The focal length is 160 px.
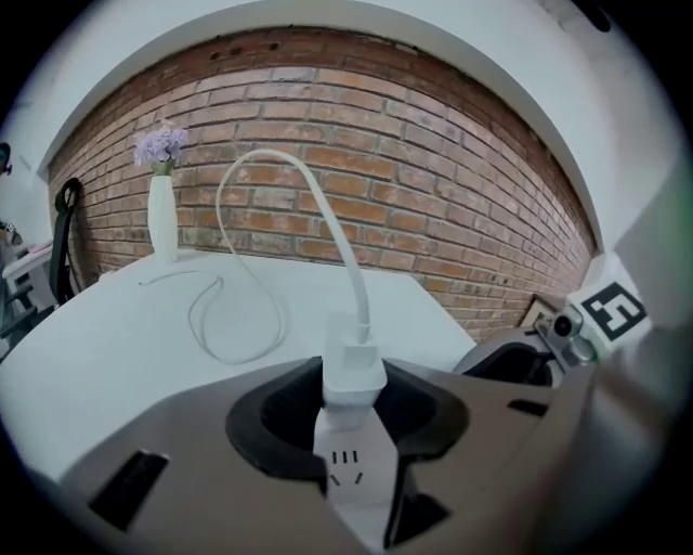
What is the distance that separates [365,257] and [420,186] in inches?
10.04

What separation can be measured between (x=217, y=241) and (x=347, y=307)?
42.5cm

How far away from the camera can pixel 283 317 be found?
0.763 feet

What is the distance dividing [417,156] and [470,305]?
0.612m

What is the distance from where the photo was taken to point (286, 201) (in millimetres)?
383

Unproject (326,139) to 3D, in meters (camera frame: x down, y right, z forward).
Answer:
(-0.339, -0.050, 0.331)

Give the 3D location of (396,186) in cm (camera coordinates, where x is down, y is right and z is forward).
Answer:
(-24.0, 13.3, 39.4)

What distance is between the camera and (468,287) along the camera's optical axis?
0.561 m

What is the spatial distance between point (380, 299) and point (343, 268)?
0.525 feet

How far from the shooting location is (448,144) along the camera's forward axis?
0.349 meters

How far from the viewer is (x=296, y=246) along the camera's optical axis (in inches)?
17.05

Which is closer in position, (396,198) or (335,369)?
(335,369)

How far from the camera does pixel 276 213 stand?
391mm

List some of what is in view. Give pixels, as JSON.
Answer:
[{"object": "soft cable", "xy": [322, 202]}, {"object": "power strip", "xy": [353, 483]}]

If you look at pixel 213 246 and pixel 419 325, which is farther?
pixel 213 246

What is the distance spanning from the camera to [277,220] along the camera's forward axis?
40.0cm

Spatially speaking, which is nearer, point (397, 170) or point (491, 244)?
point (397, 170)

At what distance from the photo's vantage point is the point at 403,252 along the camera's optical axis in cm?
47.2
